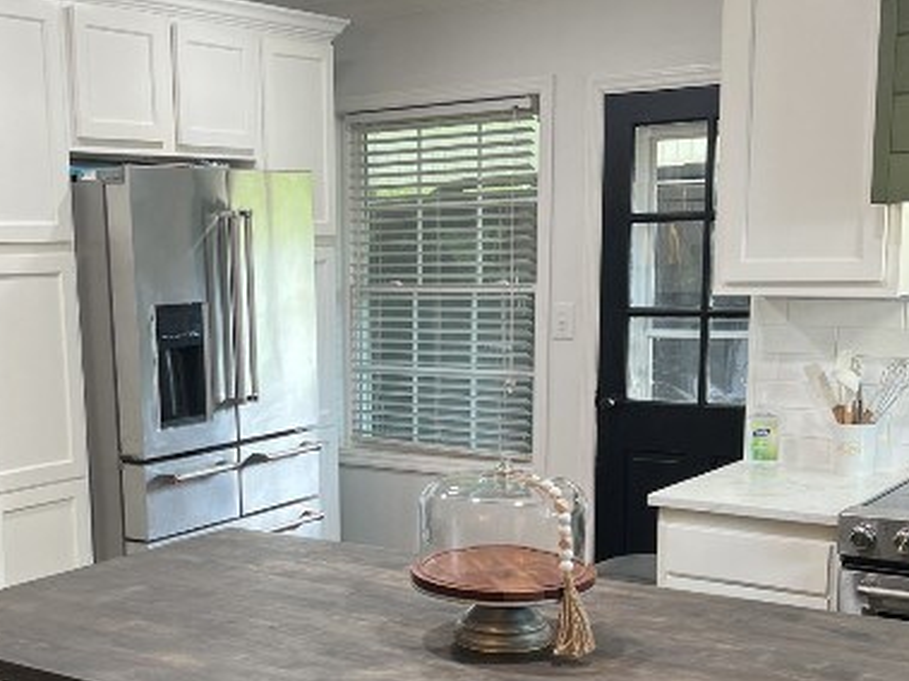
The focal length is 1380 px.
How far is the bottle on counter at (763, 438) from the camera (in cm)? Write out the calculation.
Edges: (764, 413), (764, 463)
Real span ≈ 14.5 cm
Apparent span = 463 − 413 = 50 px
Depth = focal length × real span ÷ apparent span = 1380 × 14.5 ÷ 50 = 400.2 cm
